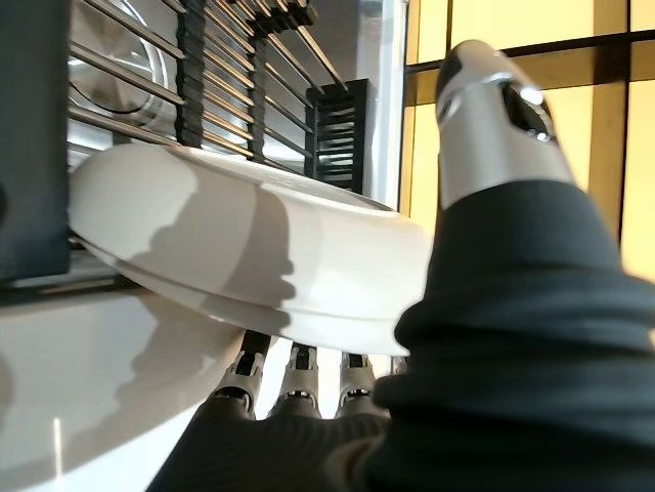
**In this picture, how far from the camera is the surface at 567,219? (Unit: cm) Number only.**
5.8

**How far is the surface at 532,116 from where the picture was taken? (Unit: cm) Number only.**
6.9

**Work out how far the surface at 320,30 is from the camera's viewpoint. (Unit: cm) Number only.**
44.7

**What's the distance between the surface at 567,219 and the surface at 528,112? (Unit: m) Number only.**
0.027

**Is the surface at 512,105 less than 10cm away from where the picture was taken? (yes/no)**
yes

